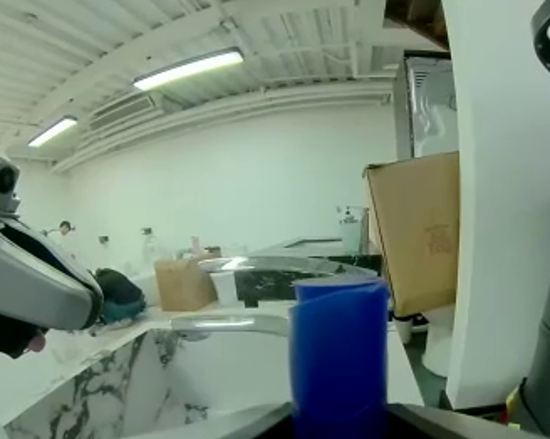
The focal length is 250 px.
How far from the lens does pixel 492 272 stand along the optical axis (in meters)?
0.450

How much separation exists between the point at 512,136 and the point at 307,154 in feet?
10.314

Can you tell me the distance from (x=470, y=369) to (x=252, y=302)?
2.419ft

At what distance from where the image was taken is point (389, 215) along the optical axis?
676 millimetres

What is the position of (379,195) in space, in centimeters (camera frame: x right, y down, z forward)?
(29.1, -7.8, 68.5)

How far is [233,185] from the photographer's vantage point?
380.8cm

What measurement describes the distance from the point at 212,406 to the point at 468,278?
648 mm

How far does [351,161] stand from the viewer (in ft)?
10.952

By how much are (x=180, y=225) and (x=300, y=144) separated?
2164 millimetres

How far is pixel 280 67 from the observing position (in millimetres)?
3195

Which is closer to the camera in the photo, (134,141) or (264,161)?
(264,161)

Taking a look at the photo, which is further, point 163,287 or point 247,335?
point 163,287

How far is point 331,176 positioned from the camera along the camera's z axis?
340.9 cm

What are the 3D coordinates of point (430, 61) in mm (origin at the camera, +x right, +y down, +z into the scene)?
(858, -1024, 1296)

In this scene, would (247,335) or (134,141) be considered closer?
(247,335)

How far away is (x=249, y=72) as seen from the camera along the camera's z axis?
10.743ft

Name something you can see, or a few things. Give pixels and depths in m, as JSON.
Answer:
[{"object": "blue bottle", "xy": [341, 431], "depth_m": 0.054}]

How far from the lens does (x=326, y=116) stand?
3454 millimetres
